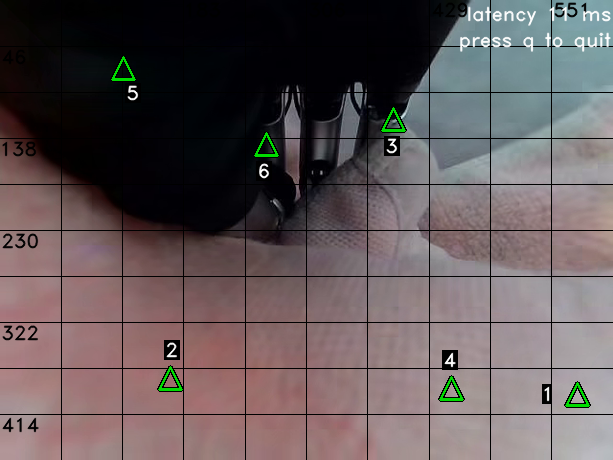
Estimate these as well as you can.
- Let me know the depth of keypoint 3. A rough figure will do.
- approximately 11 centimeters
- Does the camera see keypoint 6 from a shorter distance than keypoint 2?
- no
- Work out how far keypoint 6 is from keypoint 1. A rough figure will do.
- approximately 12 centimeters
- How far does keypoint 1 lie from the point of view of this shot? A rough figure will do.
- approximately 6 centimeters
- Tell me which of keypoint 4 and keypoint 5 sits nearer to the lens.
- keypoint 5
